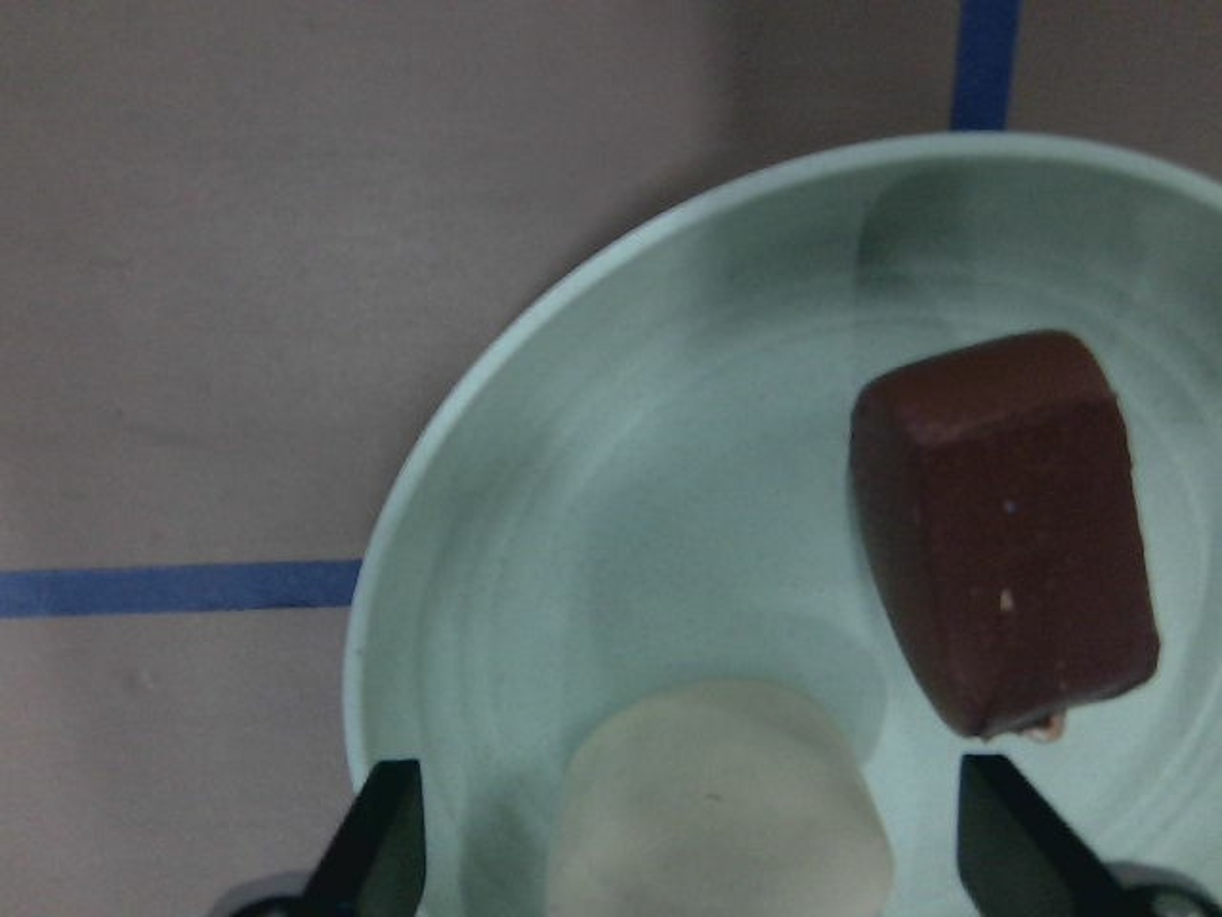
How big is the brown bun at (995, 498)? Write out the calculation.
Physical span ≈ 6.1 cm
Opposite edges: (970, 347), (1033, 727)
Span in pixels = √((1033 − 970)² + (727 − 347)²) = 385 px
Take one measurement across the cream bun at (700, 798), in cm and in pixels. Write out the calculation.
Physical span ≈ 5.7 cm
Opposite edges: (560, 798), (871, 798)
Span in pixels = 871 − 560 = 311 px
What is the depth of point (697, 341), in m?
0.15
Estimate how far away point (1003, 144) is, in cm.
12.6
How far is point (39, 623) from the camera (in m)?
0.17
